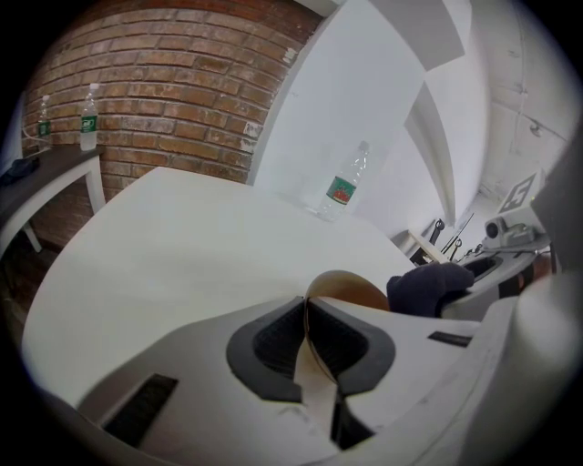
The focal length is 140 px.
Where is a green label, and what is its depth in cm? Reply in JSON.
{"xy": [341, 189], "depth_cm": 31.7}
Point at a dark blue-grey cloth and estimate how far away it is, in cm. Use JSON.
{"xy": [414, 293], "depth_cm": 7.2}
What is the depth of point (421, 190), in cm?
102.5
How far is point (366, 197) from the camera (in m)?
0.813
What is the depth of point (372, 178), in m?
0.464
